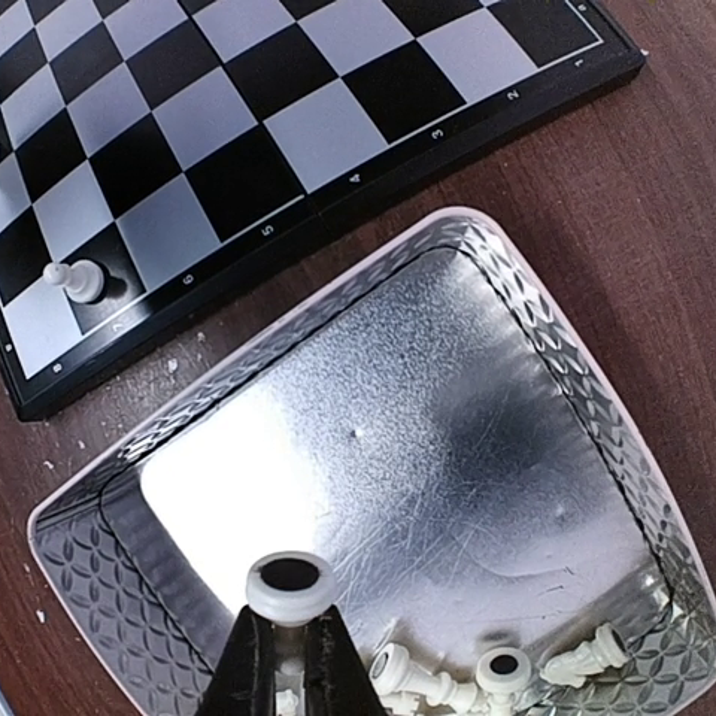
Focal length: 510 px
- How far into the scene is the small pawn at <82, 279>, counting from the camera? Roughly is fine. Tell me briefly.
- Roughly 0.17 meters.
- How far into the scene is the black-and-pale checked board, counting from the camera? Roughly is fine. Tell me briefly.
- Roughly 0.17 meters.
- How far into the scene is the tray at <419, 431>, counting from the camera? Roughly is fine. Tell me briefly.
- Roughly 0.16 meters.
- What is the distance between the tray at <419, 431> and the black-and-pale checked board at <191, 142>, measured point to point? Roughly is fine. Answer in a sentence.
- They're about 0.13 meters apart.
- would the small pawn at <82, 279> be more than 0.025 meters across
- No.
